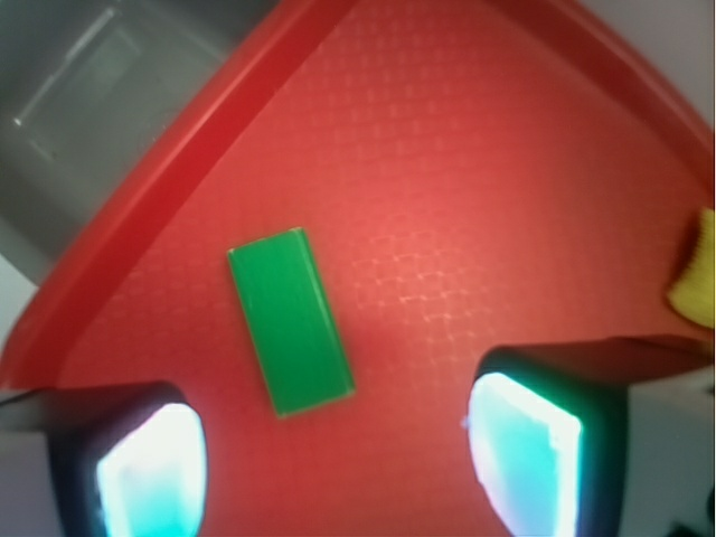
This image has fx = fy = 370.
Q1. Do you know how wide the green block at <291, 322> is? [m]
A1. 0.030 metres

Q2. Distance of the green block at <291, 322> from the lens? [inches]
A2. 5.1 inches

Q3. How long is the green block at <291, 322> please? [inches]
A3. 2.4 inches

